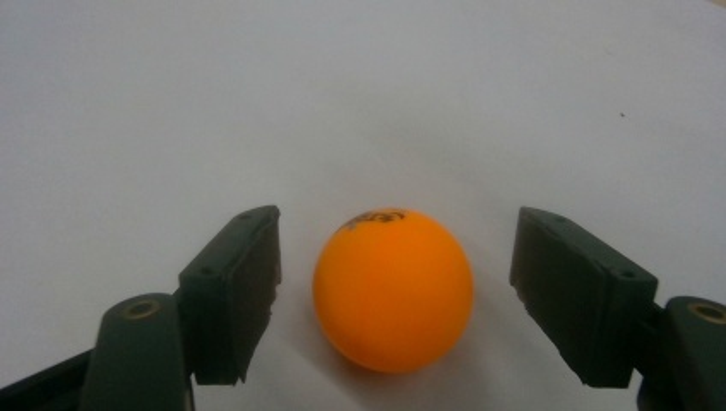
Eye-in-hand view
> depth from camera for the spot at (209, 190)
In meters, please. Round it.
0.13 m
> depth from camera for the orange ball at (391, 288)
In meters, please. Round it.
0.08 m
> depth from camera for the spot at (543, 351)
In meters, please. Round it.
0.11 m
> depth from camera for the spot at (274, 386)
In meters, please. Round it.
0.10 m
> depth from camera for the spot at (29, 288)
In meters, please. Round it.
0.11 m
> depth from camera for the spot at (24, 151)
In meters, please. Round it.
0.14 m
